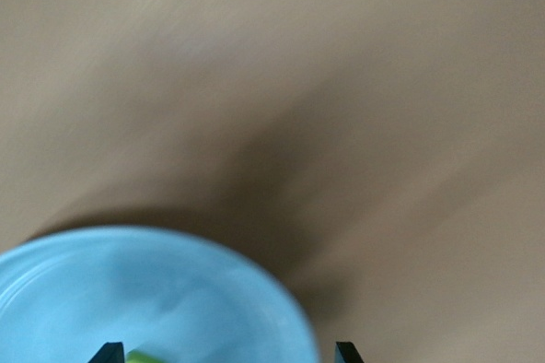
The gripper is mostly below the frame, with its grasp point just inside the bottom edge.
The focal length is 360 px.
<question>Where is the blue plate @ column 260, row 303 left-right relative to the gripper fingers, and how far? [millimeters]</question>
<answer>14 millimeters to the right.</answer>
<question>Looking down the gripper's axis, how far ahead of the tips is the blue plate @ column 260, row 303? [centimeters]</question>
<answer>Approx. 2.1 centimeters.</answer>
